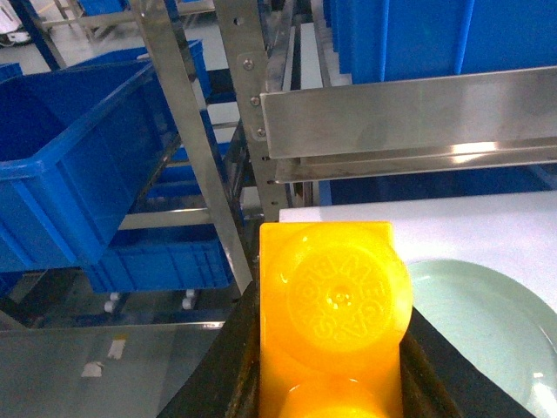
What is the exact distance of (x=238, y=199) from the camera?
0.641 metres

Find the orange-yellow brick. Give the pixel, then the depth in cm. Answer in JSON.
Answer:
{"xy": [335, 305], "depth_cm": 7.1}

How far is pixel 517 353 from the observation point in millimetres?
300

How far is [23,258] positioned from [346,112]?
0.460m

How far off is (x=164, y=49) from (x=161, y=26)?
0.080 feet

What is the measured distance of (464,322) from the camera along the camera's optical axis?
0.326 meters

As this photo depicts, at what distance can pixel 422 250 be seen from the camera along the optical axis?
391 mm

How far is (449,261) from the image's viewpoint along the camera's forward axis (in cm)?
35.3

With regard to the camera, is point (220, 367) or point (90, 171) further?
point (90, 171)

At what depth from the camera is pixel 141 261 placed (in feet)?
2.966

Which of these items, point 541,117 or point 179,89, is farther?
point 179,89

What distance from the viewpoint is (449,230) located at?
1.336 ft

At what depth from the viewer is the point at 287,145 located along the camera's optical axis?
351 millimetres

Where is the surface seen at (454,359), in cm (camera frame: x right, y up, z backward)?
(3.3, -2.8, -6.6)

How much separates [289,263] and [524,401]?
0.311 metres

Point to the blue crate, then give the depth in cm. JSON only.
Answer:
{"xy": [61, 148], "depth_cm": 40.8}

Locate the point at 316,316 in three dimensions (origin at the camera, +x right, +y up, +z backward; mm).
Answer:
(6, -21, -71)

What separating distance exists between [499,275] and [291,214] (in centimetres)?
24.5

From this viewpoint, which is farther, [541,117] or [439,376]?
[541,117]
